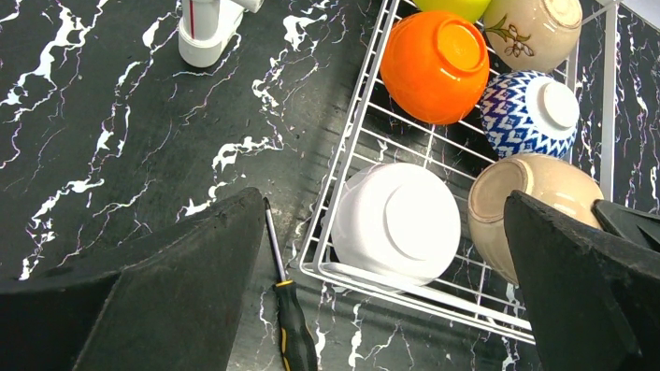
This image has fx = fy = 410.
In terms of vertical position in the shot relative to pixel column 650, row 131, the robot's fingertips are further down.
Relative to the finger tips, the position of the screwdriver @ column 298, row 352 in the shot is lower.
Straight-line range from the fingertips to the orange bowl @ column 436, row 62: 229mm.
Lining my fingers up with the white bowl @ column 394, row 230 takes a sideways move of 7mm right.
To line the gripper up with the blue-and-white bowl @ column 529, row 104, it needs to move 141mm right.
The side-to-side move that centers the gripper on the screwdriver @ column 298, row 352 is 68mm left.
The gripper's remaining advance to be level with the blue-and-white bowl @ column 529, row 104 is 209mm.
